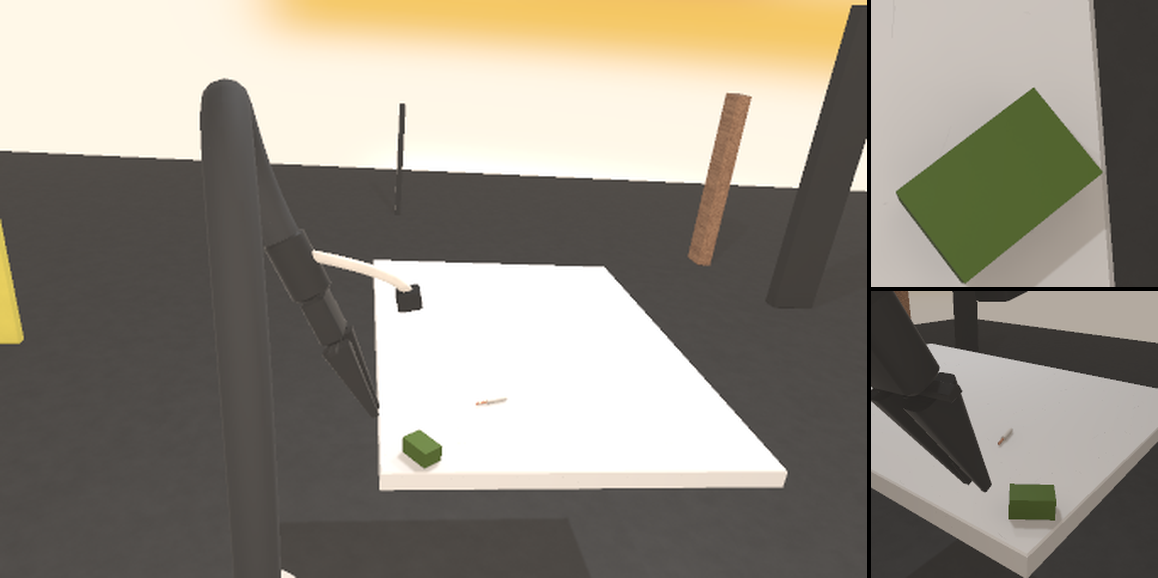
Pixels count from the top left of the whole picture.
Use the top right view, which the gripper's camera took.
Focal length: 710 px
What's the depth of the block at x=997, y=185 in this frame?
1) 0.299 m 2) 0.189 m
Answer:
2
What's the depth of the spot at pixel x=990, y=163 in this frame?
1) 0.190 m 2) 0.366 m 3) 0.705 m 4) 1.357 m
Answer:
1
What's the depth of the spot at pixel x=1088, y=286 in this frame?
1) 0.393 m 2) 0.211 m
Answer:
2
What's the depth of the spot at pixel x=925, y=47 in this frame?
1) 0.479 m 2) 0.100 m 3) 0.219 m 4) 1.048 m
Answer:
3
What's the depth of the spot at pixel x=1021, y=123 in this frame?
1) 0.193 m 2) 0.303 m 3) 0.078 m 4) 0.123 m
Answer:
1
